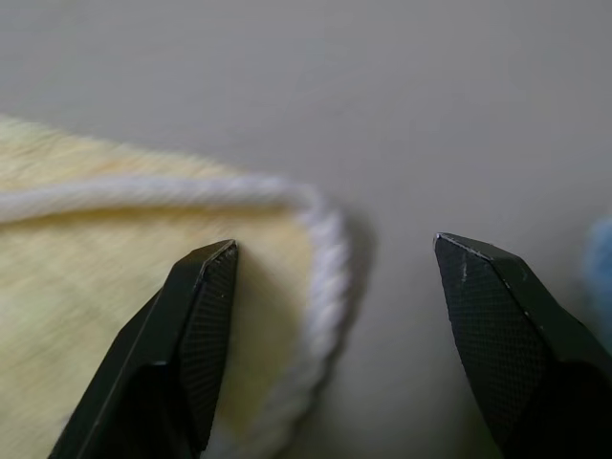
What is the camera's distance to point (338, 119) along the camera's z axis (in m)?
0.137

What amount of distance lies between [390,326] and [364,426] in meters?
0.025

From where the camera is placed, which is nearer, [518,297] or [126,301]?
[518,297]

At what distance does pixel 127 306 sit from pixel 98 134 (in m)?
0.069

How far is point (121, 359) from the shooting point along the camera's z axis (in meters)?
0.061

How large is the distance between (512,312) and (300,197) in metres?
0.066

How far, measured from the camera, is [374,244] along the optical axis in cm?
10.9

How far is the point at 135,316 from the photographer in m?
0.066

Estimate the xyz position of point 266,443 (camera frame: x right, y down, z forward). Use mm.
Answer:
(-8, 50, 86)

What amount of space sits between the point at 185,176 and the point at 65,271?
0.042 metres

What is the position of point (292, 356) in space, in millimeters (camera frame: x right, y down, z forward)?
(-2, 32, 94)

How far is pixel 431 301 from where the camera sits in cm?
10.1

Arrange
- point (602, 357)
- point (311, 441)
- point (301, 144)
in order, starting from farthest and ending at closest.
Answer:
1. point (301, 144)
2. point (311, 441)
3. point (602, 357)

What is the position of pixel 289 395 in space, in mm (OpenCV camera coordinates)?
(-3, 40, 90)

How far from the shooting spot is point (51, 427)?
3.25 inches

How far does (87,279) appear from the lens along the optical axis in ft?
0.328

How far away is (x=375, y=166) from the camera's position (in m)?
0.124

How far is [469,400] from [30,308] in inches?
4.42

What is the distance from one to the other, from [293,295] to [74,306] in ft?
0.186

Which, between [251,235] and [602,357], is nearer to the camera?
[602,357]

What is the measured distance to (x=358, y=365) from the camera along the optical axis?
92 mm

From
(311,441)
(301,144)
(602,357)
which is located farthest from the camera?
(301,144)
